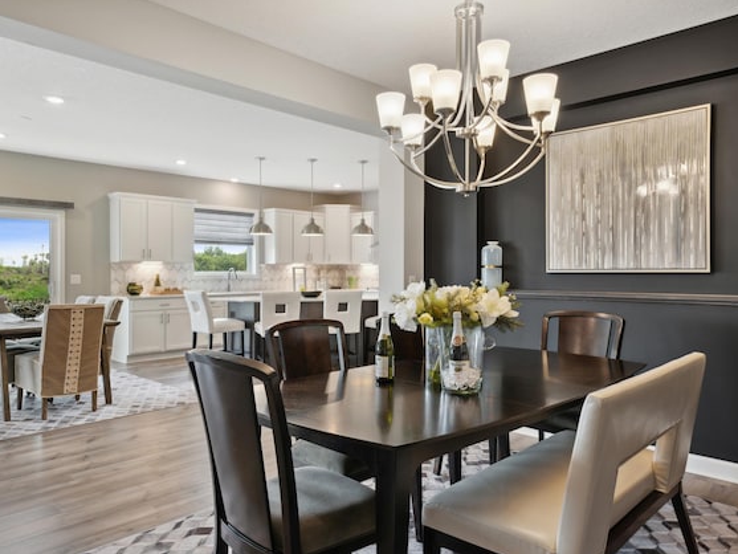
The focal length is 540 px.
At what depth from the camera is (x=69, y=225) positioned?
22.0 ft

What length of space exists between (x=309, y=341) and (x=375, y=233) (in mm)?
6942

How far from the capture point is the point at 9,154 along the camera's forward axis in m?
6.25

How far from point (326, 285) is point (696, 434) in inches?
278

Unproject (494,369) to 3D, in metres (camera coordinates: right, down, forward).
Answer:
(0.56, 0.41, 2.44)

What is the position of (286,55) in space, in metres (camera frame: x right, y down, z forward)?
(-0.53, -1.42, 3.44)

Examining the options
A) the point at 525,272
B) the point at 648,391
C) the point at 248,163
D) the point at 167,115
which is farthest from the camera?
the point at 248,163

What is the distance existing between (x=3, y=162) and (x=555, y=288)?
6.24 meters

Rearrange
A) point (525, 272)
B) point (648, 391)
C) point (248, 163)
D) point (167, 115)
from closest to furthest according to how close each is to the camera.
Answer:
point (648, 391) → point (525, 272) → point (167, 115) → point (248, 163)

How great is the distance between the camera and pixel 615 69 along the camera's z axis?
11.6ft

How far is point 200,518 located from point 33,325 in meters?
2.66

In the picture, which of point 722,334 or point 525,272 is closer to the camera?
point 722,334

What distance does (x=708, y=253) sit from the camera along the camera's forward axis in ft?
10.7

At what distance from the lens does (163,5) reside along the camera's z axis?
111 inches

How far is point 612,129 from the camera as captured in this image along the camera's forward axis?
3660 mm

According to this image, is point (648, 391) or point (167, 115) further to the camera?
point (167, 115)

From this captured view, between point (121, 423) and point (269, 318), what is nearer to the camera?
point (121, 423)

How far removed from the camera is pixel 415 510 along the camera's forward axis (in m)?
2.38

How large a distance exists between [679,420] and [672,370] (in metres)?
0.28

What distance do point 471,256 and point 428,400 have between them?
254 cm

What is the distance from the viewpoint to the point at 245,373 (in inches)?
52.1

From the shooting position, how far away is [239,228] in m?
8.73

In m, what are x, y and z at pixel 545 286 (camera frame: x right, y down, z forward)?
(1.29, 0.07, 4.03)
